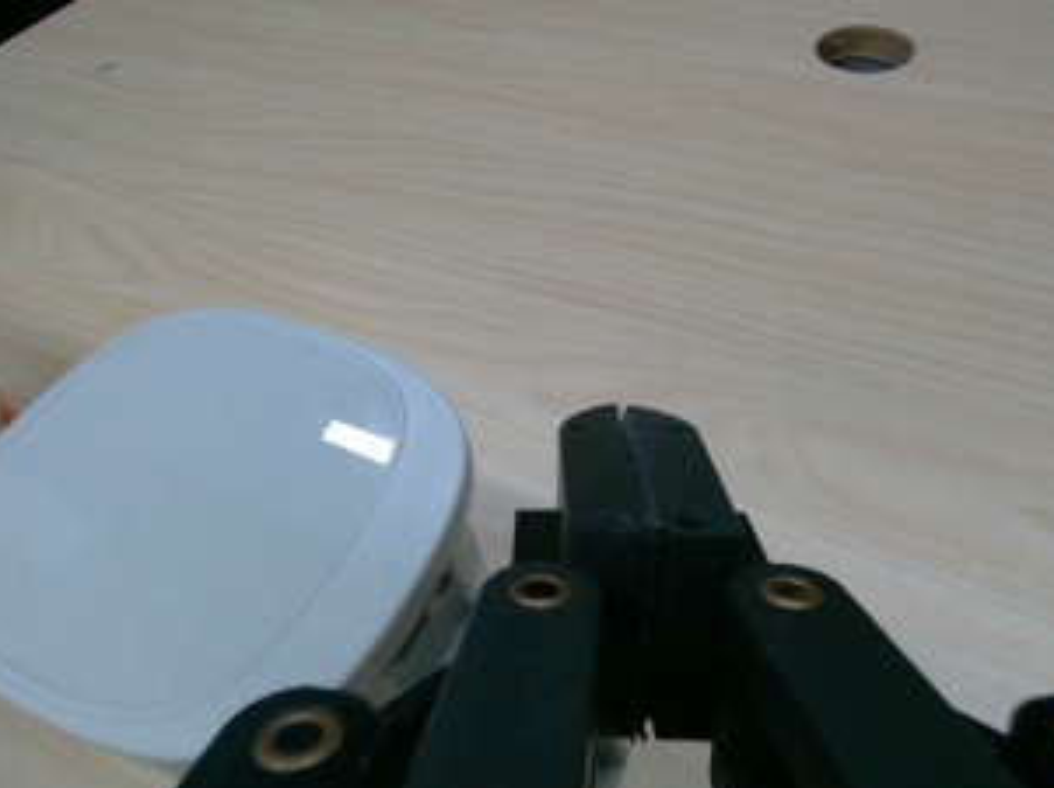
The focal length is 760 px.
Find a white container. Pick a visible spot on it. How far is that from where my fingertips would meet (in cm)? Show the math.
Where the fingertips would meet: pixel (615, 464), depth ≈ 11.2 cm
White container: pixel (194, 551), depth ≈ 11.8 cm
Forward = object depth - fingertip depth = 11.8 - 11.2 = 0.6 cm
Right of the fingertips ≈ -6.5 cm
Down from the fingertips ≈ 1.4 cm
Distance = sqrt(forward^2 + right^2 + down^2) = sqrt(0.6^2 + (-6.5)^2 + 1.4^2) = 6.7 cm
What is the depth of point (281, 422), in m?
0.13
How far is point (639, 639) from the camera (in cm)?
8.3
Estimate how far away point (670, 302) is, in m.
0.30
